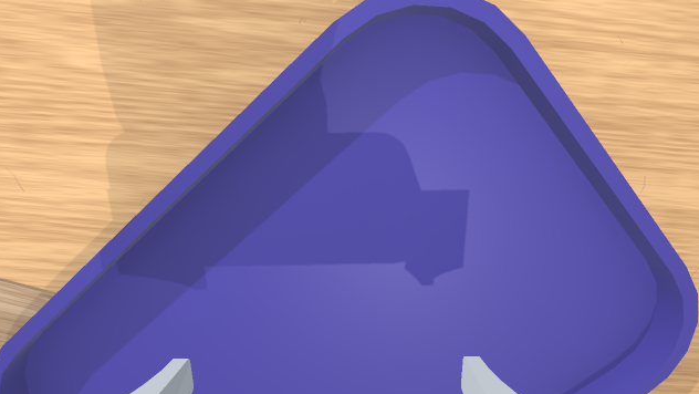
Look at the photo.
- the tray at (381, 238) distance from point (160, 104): 11.7 centimeters
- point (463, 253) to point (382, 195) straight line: 5.0 centimeters
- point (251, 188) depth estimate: 17.1 centimeters
